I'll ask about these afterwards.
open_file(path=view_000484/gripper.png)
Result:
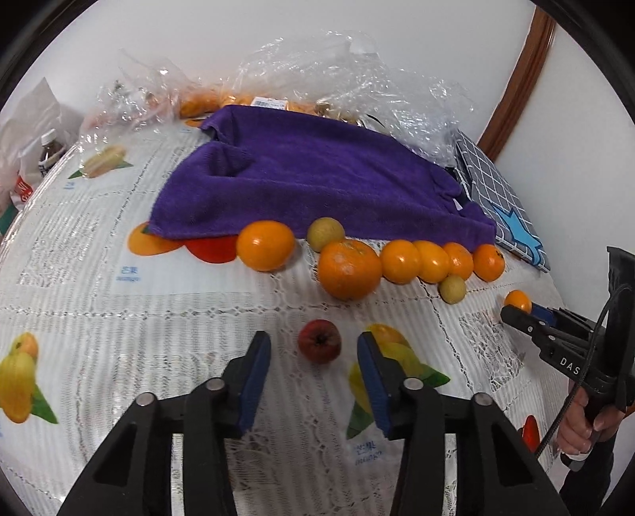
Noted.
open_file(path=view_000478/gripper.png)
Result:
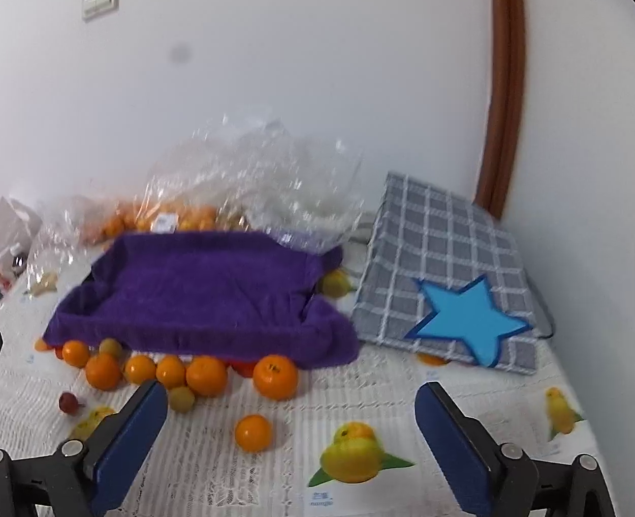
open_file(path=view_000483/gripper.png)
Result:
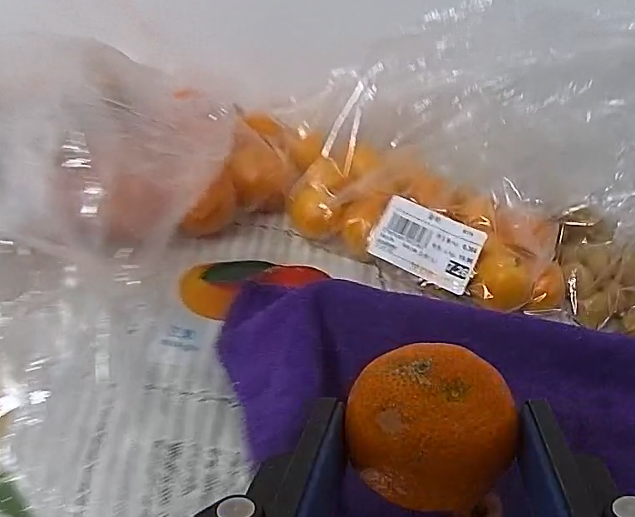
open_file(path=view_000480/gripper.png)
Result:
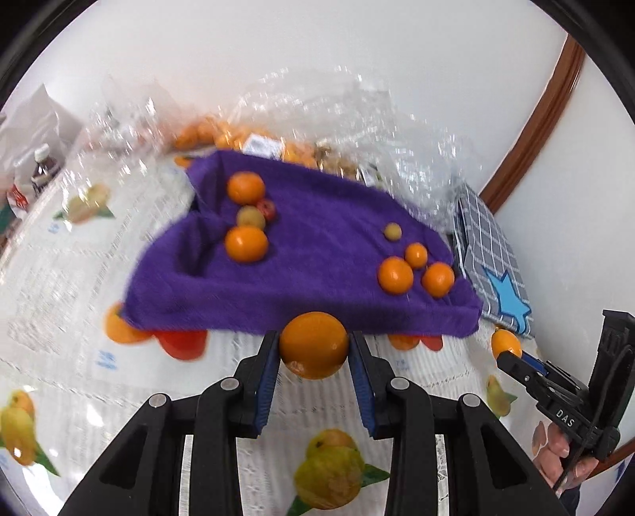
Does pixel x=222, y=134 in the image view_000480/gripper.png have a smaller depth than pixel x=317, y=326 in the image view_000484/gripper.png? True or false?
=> false
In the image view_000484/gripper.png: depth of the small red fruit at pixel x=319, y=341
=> around 11.8 cm
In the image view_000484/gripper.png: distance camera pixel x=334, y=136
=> around 31.5 cm
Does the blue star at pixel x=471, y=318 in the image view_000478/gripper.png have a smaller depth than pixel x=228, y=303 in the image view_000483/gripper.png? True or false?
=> false
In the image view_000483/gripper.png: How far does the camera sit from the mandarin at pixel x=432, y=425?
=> around 10.3 cm
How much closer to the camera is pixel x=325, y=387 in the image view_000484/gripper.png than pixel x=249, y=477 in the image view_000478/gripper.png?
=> 8.1 cm
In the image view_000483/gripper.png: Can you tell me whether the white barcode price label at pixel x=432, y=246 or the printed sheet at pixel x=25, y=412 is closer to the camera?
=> the printed sheet
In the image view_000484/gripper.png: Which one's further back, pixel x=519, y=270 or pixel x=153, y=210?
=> pixel x=519, y=270
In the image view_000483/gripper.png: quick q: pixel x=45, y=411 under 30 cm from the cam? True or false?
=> true
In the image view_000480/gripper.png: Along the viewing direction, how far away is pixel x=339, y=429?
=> around 15.3 cm
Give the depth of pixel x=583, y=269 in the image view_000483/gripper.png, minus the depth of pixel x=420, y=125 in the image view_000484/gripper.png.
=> -6.7 cm
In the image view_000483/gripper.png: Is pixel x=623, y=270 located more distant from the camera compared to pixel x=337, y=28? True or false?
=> false
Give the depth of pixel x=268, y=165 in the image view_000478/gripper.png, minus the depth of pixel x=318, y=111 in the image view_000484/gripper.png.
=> 13.8 cm
